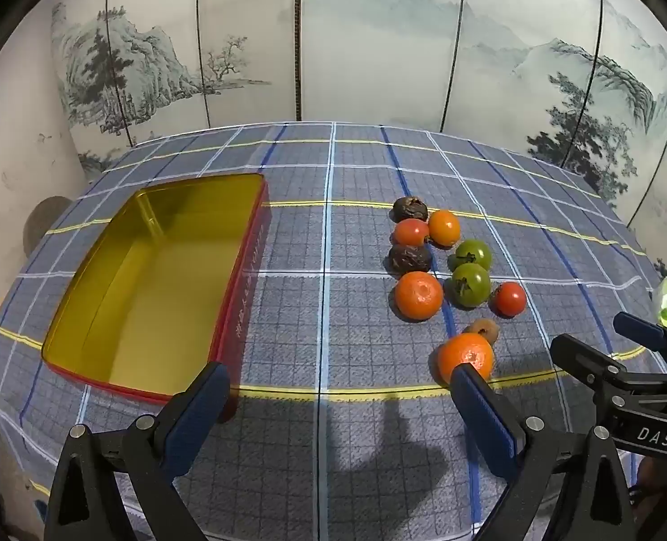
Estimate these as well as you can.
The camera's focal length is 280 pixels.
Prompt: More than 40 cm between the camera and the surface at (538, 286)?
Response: No

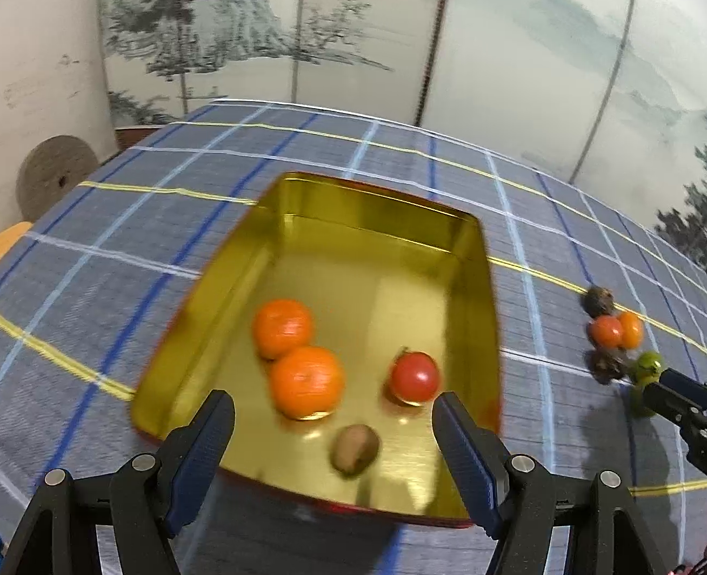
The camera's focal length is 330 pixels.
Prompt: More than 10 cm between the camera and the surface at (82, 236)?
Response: Yes

